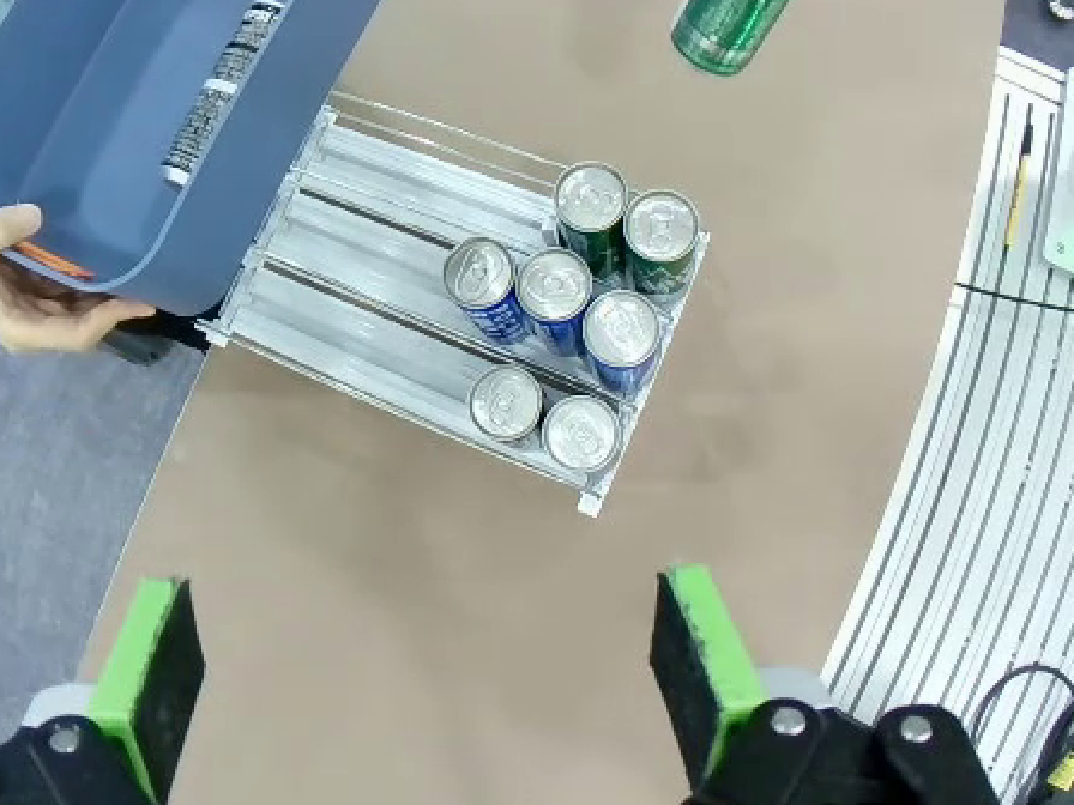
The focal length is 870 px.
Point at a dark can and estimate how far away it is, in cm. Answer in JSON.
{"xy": [480, 267], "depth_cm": 58.7}
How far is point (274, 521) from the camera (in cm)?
72.8
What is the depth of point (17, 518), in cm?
179.2
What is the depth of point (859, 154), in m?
0.682
